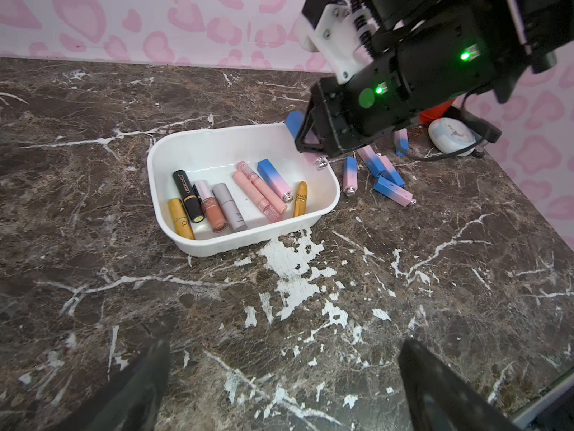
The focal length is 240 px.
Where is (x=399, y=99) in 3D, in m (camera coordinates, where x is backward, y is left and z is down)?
(-0.193, -0.090, -0.087)

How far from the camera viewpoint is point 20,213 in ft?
0.968

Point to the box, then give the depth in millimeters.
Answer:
(239, 241), 299 millimeters

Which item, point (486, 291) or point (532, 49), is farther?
point (486, 291)

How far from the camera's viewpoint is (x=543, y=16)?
4.71 inches

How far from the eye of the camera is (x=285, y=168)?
16.91 inches

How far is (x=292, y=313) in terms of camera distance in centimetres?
31.3

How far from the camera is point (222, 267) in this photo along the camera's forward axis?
0.322m

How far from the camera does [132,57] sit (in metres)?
0.500

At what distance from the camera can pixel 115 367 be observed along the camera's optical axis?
24.6 cm

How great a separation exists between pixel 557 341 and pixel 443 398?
20.30 inches

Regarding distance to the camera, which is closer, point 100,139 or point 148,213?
point 148,213

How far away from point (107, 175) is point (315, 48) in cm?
32.3

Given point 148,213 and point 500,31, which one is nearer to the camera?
point 500,31

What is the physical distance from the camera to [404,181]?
49.4 centimetres

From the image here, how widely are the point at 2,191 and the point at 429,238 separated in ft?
2.070

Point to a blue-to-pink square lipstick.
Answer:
(296, 121)

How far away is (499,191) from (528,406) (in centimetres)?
40.6

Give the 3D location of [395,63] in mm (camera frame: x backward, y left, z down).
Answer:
(-190, -86, -113)
